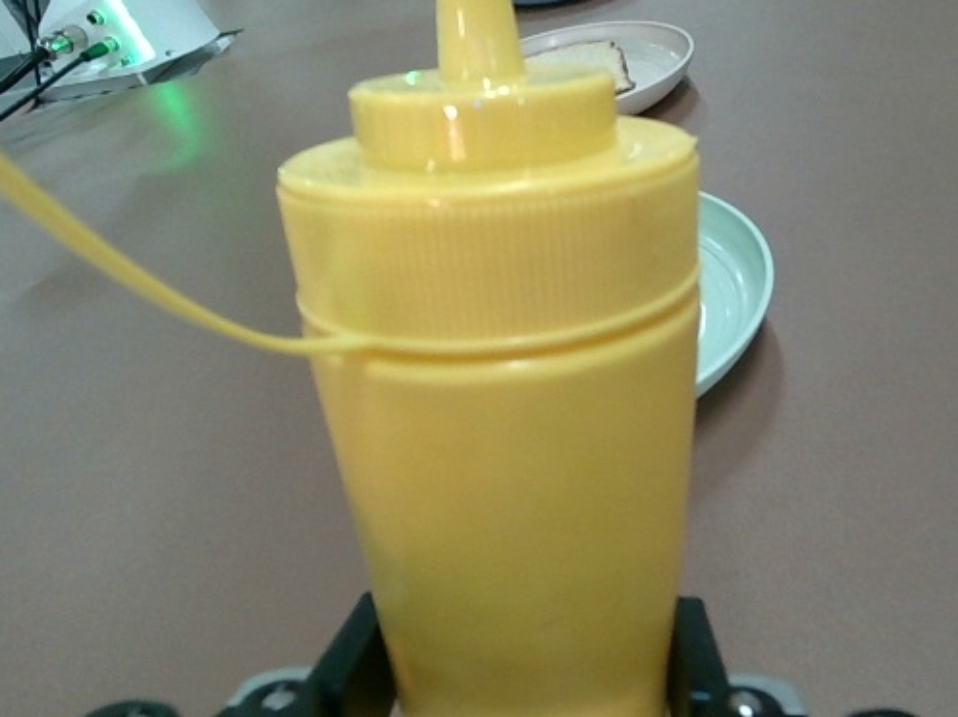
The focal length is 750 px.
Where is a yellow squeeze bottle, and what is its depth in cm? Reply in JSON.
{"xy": [498, 234], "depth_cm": 7.9}
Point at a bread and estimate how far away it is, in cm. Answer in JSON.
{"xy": [602, 53], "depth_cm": 60.5}
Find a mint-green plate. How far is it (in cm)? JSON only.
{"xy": [739, 268], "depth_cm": 34.1}
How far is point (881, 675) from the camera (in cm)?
20.2
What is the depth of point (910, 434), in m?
0.265
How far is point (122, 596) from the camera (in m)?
0.276
